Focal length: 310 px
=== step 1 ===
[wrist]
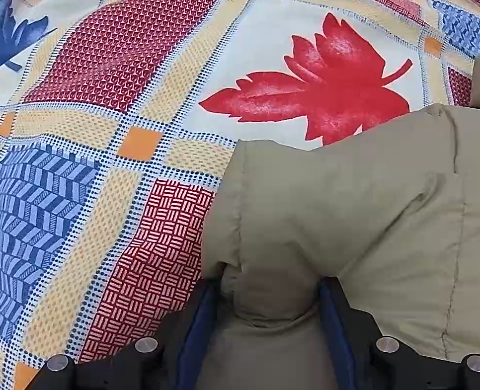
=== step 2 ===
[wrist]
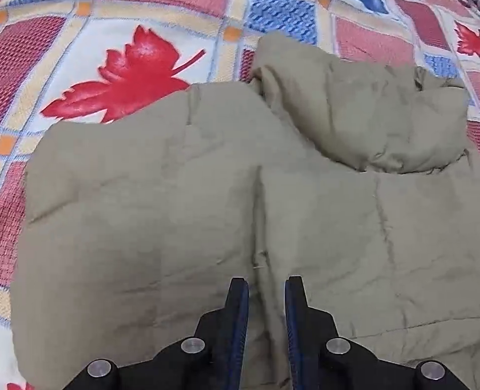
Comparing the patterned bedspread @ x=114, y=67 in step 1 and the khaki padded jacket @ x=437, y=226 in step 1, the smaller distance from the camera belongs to the khaki padded jacket.
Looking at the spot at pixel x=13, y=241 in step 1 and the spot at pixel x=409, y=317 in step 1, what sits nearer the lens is the spot at pixel x=409, y=317 in step 1.
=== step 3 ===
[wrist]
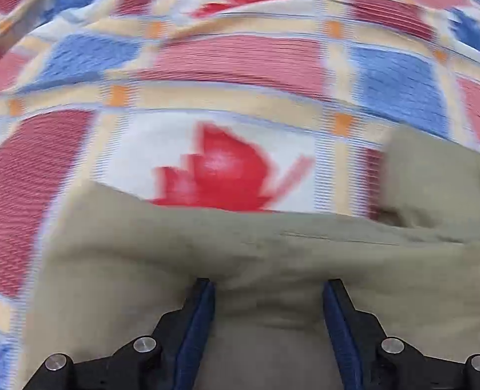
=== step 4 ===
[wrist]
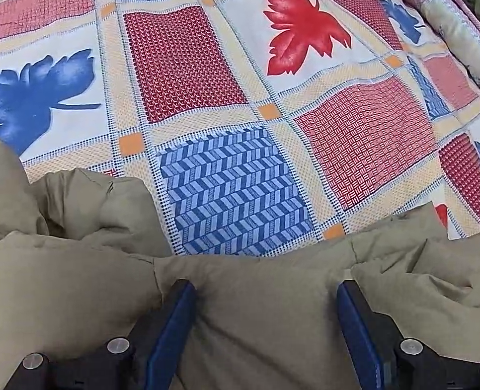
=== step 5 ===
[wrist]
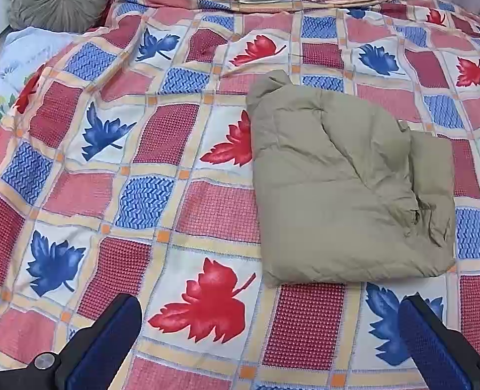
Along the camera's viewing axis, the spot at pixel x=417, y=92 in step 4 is 10.9 in out.
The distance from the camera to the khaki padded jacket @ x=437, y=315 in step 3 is 4.5 in.
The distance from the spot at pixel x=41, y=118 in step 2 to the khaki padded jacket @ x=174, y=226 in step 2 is 6.3 in.
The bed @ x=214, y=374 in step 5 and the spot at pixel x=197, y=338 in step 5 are 2.2 in apart.
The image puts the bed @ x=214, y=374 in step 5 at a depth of 14.0 in.
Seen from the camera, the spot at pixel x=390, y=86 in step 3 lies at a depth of 9.1 in.
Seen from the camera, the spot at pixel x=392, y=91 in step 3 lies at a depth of 9.0 in.
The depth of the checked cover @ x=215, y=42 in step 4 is 11.3 in.
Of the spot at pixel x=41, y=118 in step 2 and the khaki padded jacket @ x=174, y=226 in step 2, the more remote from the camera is the spot at pixel x=41, y=118 in step 2.
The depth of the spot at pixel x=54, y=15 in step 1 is 8.6 in.
